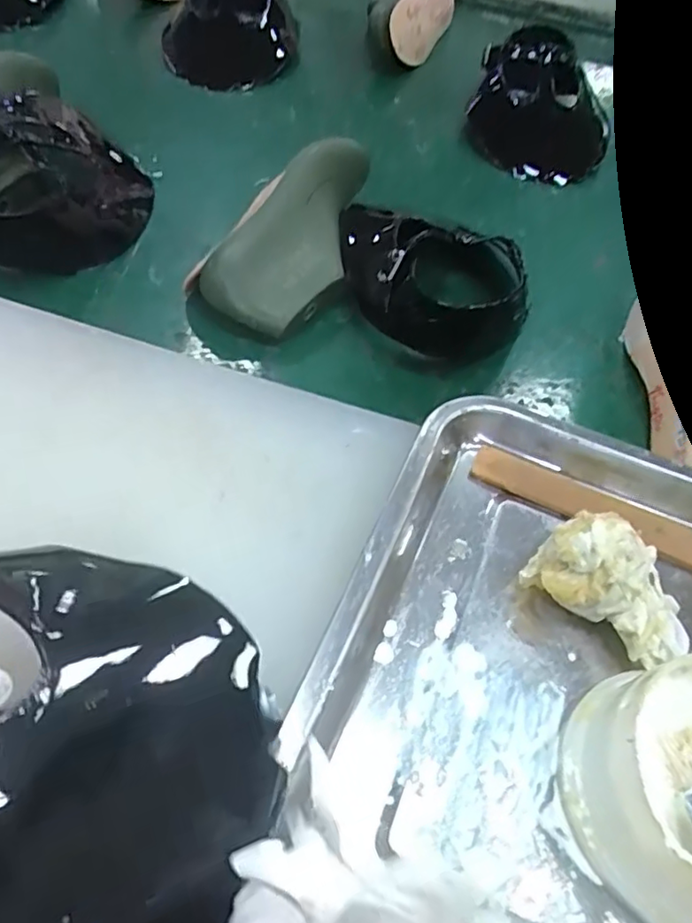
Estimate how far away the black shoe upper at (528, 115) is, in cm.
62.1
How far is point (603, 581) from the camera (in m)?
0.277
